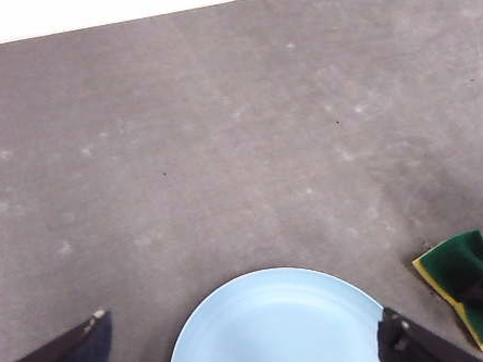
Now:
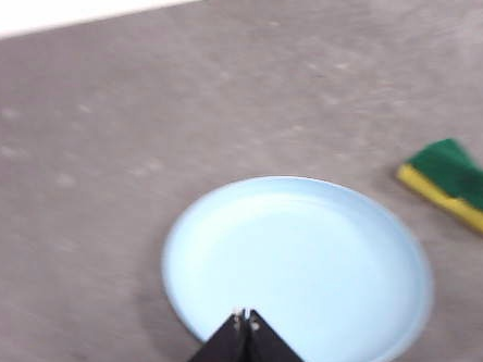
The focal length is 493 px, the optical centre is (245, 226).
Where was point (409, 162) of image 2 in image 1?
[422, 257]
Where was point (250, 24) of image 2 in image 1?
[265, 44]
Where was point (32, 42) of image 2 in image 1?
[29, 56]
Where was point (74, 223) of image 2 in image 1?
[74, 306]
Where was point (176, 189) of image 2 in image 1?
[181, 266]
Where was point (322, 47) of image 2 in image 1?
[339, 81]
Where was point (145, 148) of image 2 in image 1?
[149, 209]
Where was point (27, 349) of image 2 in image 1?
out of view
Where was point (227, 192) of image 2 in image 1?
[234, 283]
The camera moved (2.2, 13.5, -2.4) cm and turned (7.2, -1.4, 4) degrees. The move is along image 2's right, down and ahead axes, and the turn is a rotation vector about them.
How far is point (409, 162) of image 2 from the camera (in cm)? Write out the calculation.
In image 1: (422, 257)
Lens distortion: small
With the camera's turn undone = (422, 257) rotated by (-7.2, 1.4, -4) degrees = (442, 307)
Shift in y = 307 − 162 = 145 px
Pixels from centre = 307 − 226 = 81 px
Depth = (focal length × move down − pixels from centre × move ahead) ÷ shift = (493 × 13.5 − 81 × (-2.4)) ÷ 145 = (6655.5 − (-194.4)) ÷ 145 = 6849.9 ÷ 145 = 47.2 cm
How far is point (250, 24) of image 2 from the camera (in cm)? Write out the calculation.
In image 1: (265, 44)
Lens distortion: small
With the camera's turn undone = (265, 44) rotated by (-7.2, 1.4, -4) degrees = (266, 110)
Shift in y = 110 − 24 = 86 px
Pixels from centre = 110 − 226 = -116 px
Depth = (focal length × move down − pixels from centre × move ahead) ÷ shift = (493 × 13.5 − (-116) × (-2.4)) ÷ 86 = (6655.5 − 278.4) ÷ 86 = 6377.1 ÷ 86 = 74.2 cm
